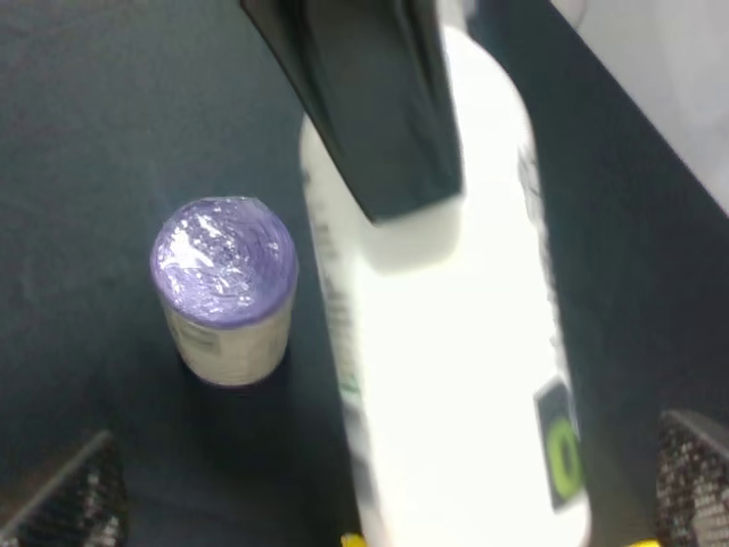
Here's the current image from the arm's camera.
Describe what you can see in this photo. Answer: A large, glossy white container with rounded ends lies across the view, with a dark piece overlapping its upper part and a green mark on a dark patch near its lower end. To its left is a small pale cylinder with a shiny purple top. Both are on a dark surface, and parts of the gripper show at the lower corners.
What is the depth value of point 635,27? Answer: 533 millimetres.
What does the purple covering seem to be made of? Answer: It looks like shiny, crinkled foil or thin plastic wrap.
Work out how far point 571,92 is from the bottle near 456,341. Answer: 453 millimetres.
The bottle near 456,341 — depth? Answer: 148 millimetres.
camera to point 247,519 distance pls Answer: 374 millimetres.
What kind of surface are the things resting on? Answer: They are on a dark, nearly black surface that looks smooth and matte.
